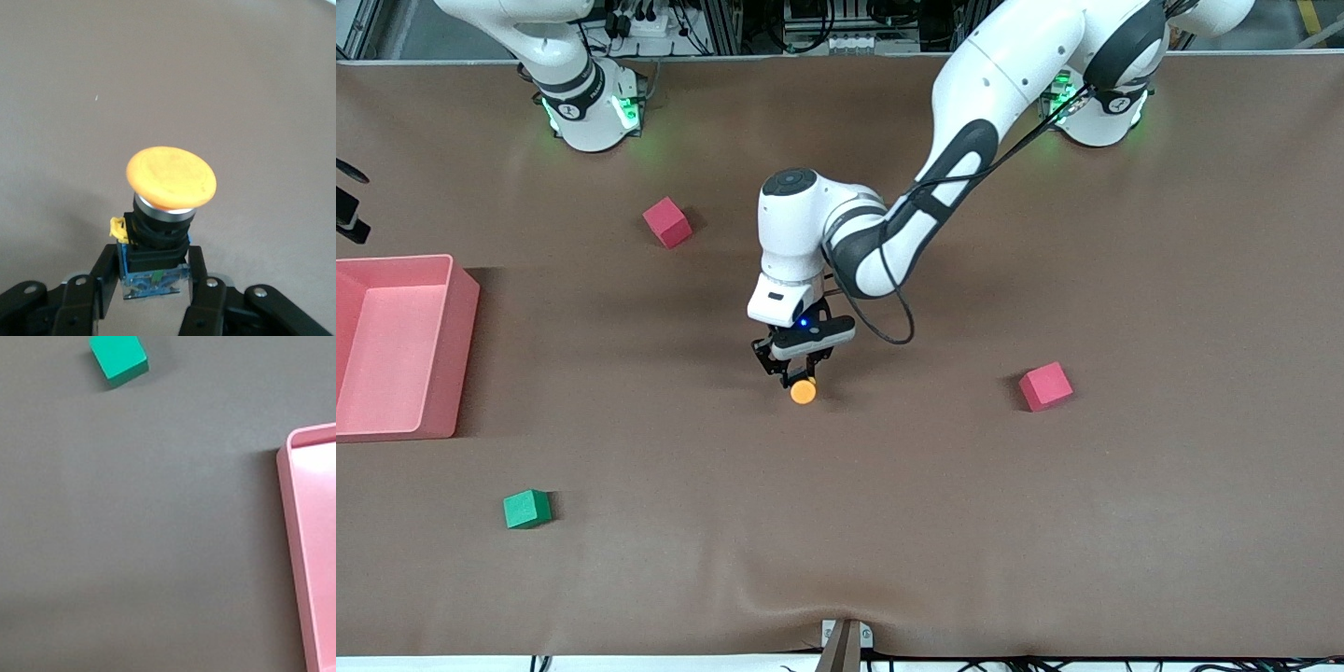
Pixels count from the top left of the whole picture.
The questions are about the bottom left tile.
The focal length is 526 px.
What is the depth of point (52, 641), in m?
0.651
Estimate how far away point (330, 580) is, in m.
0.635
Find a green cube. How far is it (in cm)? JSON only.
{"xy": [119, 348], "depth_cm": 56.1}
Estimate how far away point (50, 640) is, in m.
0.651
